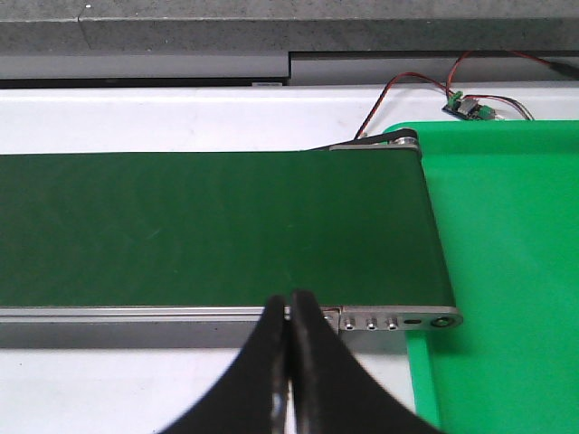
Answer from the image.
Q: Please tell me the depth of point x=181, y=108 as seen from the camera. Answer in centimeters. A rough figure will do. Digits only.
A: 53
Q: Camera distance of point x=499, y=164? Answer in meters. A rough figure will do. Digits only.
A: 0.46
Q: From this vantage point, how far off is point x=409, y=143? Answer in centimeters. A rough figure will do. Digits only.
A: 39
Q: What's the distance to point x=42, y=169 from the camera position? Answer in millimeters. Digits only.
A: 380
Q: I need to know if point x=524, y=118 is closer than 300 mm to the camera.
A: no
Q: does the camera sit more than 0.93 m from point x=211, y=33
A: no
